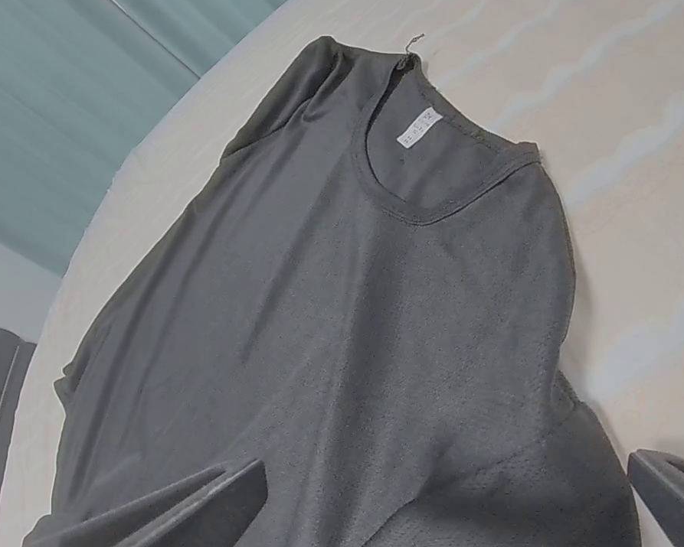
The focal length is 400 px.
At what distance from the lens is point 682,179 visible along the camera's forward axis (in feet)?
0.380

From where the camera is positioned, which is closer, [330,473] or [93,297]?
[330,473]

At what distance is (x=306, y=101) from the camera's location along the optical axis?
1.309 feet

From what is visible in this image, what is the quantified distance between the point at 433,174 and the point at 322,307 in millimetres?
98

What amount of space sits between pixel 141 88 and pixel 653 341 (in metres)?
1.929

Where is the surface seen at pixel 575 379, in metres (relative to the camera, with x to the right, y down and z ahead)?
(0.077, 0.037, 0.116)

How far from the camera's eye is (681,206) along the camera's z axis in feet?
0.369

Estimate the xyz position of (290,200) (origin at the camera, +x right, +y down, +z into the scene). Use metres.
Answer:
(-0.042, -0.058, 0.319)

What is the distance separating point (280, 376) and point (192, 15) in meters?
1.637

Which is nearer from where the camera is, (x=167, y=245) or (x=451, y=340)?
(x=451, y=340)

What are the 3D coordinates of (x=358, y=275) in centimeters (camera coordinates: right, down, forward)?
(0.9, 0.1, 21.5)

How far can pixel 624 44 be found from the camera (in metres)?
0.165

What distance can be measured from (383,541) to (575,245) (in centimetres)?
13.4

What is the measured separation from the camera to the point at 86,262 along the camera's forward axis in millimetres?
934

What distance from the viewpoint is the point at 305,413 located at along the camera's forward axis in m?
0.198

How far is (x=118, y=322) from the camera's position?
479 millimetres

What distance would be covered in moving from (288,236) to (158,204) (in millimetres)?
443

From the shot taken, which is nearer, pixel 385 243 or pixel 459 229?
pixel 459 229

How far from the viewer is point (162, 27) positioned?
4.551ft

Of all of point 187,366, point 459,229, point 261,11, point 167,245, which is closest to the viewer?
point 459,229

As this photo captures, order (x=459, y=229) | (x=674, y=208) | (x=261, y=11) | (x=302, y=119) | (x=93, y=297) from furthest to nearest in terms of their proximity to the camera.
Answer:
(x=261, y=11), (x=93, y=297), (x=302, y=119), (x=459, y=229), (x=674, y=208)

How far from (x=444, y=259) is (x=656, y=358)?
0.103 meters

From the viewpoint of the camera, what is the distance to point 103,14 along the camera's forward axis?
132.7 centimetres
